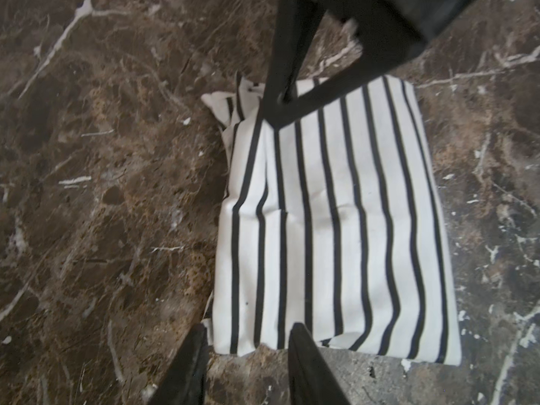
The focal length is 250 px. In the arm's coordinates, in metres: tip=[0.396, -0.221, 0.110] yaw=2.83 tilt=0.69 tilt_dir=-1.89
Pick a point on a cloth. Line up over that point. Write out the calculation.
Cloth: pixel (332, 251)
Spot straight below the gripper: (247, 297)
Offset right in the image ~ 0.062 m
Offset up in the image ~ 0.029 m
Image right, in the arm's axes = (cos(yaw), sin(yaw)) = (cos(2.83), sin(2.83)) = (-0.952, 0.307)
Image up, in the arm's axes = (-sin(yaw), cos(yaw)) = (-0.307, -0.952)
Move = offset right * image right + offset up * image up = 0.062 * (-0.952, 0.307) + 0.029 * (-0.307, -0.952) = (-0.068, -0.009) m
Goal = tip + move = (0.396, -0.221) + (-0.068, -0.009) = (0.328, -0.230) m
Length of the move = sqrt((-0.068)**2 + (-0.009)**2) = 0.069 m
Already lined up (within 0.02 m)? 0.069 >= 0.02, so no
